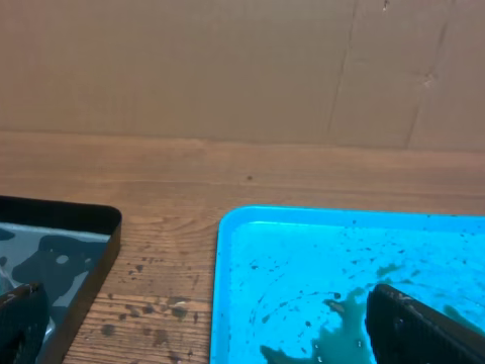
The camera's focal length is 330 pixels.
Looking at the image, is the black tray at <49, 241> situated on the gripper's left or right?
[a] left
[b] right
a
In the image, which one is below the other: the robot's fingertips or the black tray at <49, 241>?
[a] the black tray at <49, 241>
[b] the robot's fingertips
b
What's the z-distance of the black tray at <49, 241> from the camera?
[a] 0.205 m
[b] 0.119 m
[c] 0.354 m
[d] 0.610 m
c
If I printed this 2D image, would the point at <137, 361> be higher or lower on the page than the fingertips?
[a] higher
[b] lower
b
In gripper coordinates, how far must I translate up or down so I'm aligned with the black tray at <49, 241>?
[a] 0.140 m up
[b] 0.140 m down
b
